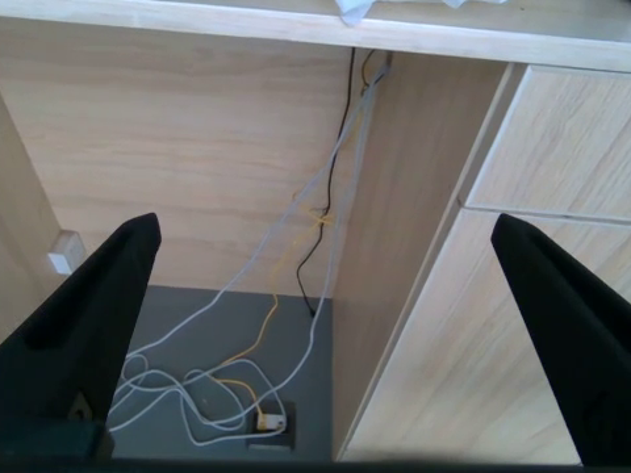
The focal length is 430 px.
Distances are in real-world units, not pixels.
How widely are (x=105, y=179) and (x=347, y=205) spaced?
0.56 m

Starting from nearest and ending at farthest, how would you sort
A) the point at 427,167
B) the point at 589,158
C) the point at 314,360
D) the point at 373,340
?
the point at 589,158 → the point at 427,167 → the point at 373,340 → the point at 314,360

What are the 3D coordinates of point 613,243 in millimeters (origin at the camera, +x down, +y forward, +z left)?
(7, 400, -260)

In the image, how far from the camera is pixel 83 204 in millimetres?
1054

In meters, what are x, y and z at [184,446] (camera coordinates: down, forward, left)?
(0.478, 0.990, 0.297)

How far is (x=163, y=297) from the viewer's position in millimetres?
1228

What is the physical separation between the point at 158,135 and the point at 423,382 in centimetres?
69.6

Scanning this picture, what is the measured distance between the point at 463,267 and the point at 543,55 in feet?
0.68

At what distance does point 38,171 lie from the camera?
988 millimetres

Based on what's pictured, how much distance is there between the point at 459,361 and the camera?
56.1cm

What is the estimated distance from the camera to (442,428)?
28.46 inches

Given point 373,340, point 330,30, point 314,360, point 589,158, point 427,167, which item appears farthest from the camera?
point 314,360

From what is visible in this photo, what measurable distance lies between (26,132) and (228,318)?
644 millimetres

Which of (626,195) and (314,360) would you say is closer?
(626,195)

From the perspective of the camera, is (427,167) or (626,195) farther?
(427,167)

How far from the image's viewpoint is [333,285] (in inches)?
47.70

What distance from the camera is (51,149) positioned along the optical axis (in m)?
0.94

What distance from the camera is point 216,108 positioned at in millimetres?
863

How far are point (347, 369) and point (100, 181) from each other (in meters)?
0.69

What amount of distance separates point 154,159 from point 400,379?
68.4cm

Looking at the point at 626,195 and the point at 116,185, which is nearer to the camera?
the point at 626,195

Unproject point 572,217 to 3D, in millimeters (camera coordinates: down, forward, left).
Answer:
(-15, 379, -214)

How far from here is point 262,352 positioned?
113.9 cm
